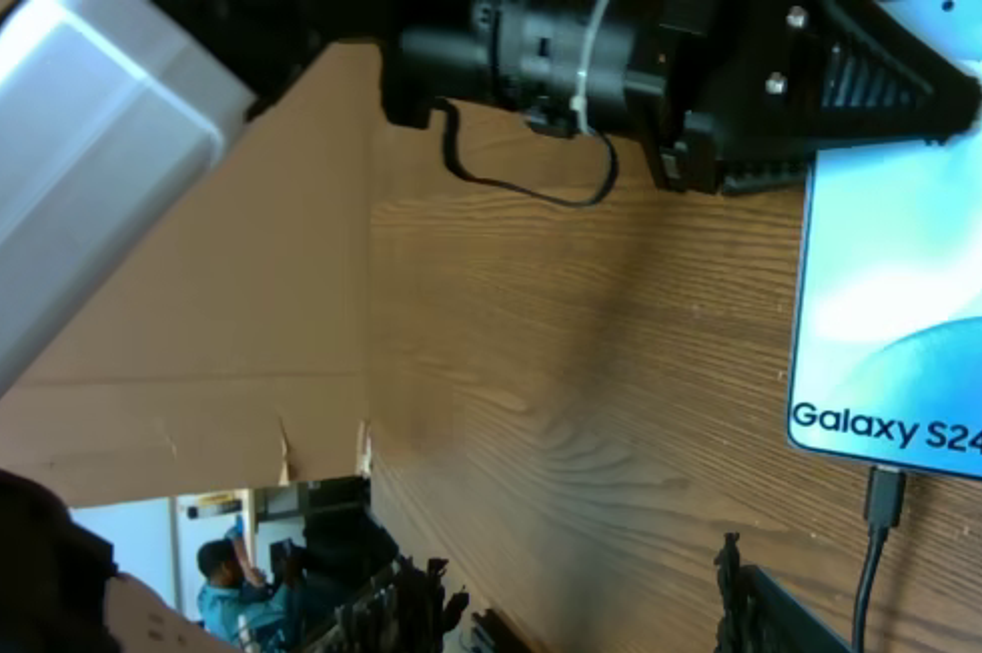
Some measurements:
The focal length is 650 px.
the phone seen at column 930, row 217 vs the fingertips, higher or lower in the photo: Higher.
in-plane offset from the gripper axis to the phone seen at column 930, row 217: Right by 11.7 cm; up by 2.2 cm.
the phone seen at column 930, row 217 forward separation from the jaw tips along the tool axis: 15.3 cm.
